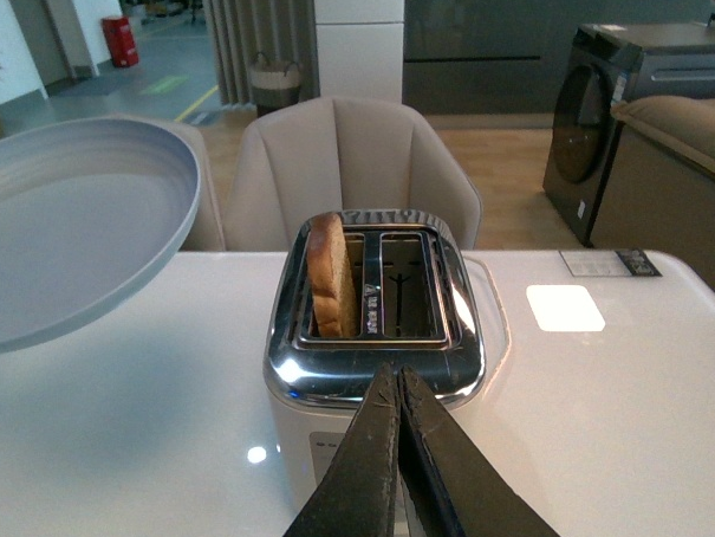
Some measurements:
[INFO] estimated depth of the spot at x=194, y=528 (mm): 406
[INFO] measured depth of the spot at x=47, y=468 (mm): 459
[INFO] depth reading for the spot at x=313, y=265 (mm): 347
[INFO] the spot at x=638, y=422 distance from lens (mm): 493
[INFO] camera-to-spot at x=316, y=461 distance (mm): 320
